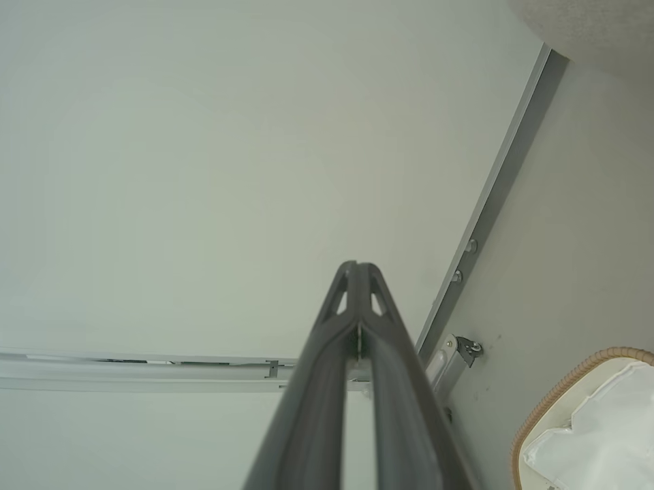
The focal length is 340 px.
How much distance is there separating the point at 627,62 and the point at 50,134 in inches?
30.15

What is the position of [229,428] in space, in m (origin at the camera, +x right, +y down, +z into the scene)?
(-0.208, 0.396, 0.730)

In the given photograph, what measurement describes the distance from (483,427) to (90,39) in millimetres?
1045

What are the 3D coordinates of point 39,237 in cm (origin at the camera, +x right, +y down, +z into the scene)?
(-55.3, -1.4, 66.1)

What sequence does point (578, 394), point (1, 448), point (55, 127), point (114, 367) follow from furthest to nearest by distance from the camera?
point (114, 367) → point (1, 448) → point (55, 127) → point (578, 394)

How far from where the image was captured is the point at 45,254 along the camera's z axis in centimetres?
68.3

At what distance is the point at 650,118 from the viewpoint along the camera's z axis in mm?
431

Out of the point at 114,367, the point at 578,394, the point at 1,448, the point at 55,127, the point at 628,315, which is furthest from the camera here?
the point at 114,367

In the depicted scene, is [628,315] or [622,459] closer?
[622,459]

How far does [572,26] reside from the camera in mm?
241

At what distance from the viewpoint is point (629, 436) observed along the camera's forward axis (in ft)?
1.22

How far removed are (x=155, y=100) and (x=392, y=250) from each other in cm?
54.1

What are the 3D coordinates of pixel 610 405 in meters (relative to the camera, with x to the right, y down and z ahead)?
(0.341, 0.195, 0.374)

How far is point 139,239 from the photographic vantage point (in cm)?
68.7

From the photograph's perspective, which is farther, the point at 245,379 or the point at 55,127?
the point at 245,379

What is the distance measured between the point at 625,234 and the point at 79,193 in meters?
0.91

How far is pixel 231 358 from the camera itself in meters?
0.91

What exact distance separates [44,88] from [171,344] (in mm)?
595

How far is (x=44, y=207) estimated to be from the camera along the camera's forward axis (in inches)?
24.79

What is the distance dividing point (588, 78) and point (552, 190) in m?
0.20

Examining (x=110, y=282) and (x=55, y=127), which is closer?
(x=55, y=127)

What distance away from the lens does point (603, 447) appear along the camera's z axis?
0.40 m

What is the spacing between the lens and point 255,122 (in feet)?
1.94
